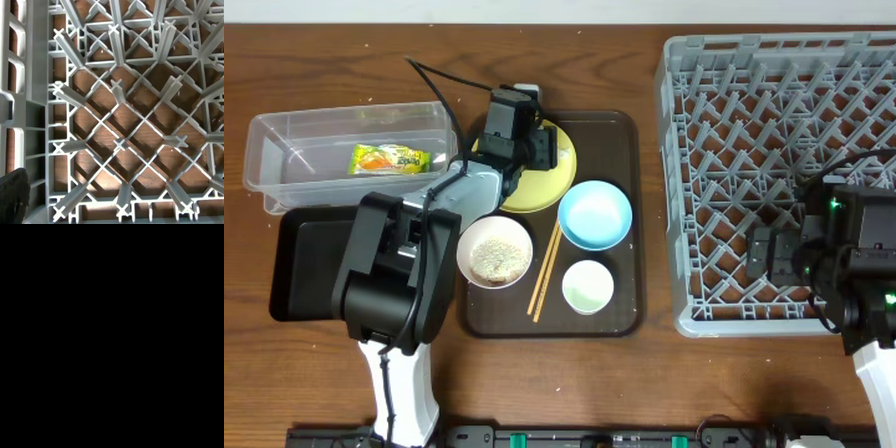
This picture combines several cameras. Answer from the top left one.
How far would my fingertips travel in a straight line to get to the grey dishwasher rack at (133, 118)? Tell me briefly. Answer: The fingertips are 16.5 cm from the grey dishwasher rack at (133, 118).
